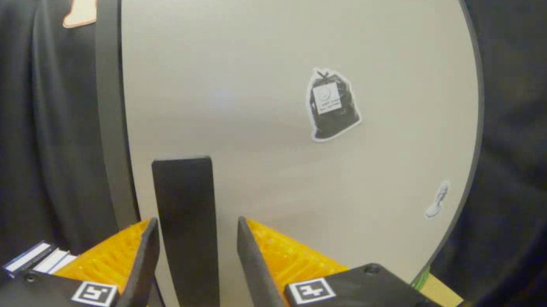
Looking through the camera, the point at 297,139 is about 172 mm away.
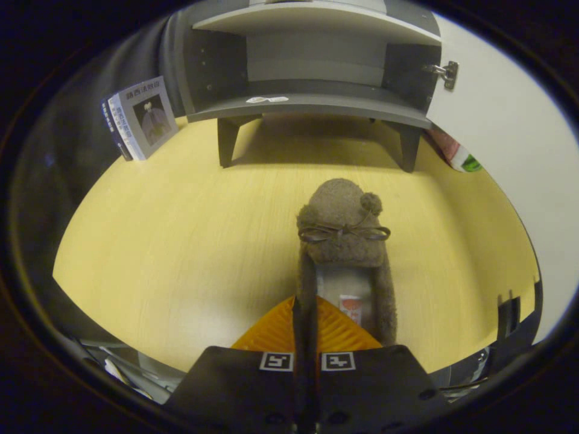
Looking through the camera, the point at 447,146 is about 304 mm away.
